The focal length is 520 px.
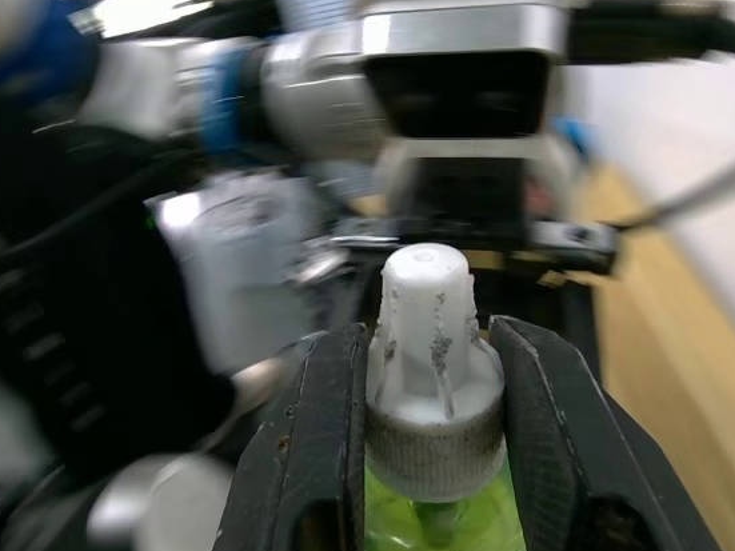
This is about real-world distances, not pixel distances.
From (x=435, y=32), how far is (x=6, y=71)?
0.701 ft

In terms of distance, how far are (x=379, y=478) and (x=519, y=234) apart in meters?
0.079

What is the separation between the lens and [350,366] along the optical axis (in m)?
0.079

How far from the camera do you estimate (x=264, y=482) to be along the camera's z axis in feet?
0.202

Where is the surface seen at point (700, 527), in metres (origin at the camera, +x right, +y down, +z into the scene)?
(0.037, 0.028, 0.056)

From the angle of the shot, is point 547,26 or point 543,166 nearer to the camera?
point 547,26

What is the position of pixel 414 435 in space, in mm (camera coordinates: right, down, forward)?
(8, 26, 83)

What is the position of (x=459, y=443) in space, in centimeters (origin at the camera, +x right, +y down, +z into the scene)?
(1.5, 2.7, 8.3)

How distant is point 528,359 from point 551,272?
3.16 inches

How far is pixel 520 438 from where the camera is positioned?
0.257ft

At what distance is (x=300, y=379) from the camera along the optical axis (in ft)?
0.253

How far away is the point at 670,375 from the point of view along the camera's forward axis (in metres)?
0.370

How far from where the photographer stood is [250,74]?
0.243 metres

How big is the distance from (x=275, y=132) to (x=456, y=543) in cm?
20.4

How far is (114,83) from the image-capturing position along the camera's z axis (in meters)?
0.261

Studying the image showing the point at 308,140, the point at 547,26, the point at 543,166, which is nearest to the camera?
the point at 547,26

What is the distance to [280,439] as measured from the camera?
0.217ft

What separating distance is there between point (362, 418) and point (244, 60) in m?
0.217

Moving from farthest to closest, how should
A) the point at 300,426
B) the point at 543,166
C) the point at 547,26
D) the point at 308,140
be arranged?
the point at 308,140 > the point at 543,166 > the point at 547,26 > the point at 300,426

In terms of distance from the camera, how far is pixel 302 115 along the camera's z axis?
9.35 inches

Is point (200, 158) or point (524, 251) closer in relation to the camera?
point (524, 251)

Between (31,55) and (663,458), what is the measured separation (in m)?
0.273
